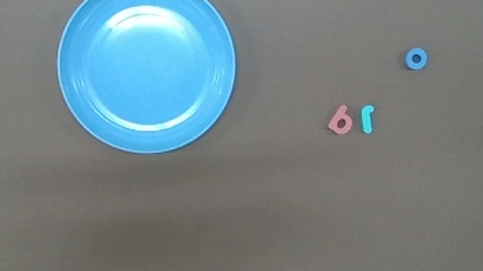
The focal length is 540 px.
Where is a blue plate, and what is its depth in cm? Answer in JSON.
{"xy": [147, 51], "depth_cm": 61.1}
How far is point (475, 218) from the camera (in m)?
0.648
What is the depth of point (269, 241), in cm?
64.5
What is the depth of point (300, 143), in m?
0.632
